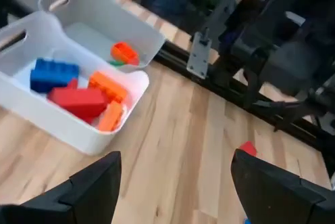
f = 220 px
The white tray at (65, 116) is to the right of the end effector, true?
No

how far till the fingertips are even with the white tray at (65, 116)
14.4 cm

